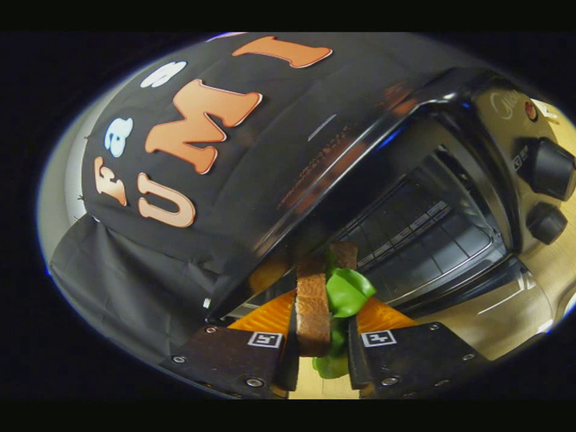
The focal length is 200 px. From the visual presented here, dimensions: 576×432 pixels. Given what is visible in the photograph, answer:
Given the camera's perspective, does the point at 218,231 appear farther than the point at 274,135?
Yes

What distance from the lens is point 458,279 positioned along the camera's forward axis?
10.6cm

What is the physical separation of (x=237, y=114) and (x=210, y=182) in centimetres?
29.1

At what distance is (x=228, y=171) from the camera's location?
0.634 meters

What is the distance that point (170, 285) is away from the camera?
1013mm

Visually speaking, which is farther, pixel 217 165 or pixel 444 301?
pixel 217 165

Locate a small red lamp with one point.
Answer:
(529, 111)

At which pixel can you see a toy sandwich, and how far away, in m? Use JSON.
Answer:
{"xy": [314, 305], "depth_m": 0.091}

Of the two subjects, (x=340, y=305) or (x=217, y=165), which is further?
(x=217, y=165)

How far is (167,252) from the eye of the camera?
1011mm

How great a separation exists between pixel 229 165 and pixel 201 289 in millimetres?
933

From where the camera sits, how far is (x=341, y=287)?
0.313 feet

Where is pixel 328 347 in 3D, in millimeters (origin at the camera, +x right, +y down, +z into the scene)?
(17, 76, 77)

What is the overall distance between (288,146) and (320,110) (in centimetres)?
15.5

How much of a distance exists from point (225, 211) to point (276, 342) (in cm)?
74.9

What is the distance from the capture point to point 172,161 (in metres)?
0.598

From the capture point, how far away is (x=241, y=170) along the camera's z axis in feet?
2.069

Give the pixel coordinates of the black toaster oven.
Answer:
(413, 198)

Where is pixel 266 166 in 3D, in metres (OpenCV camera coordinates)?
(-0.073, -0.182, 0.617)

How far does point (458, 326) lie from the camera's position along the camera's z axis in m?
0.092

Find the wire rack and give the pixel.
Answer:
(413, 233)
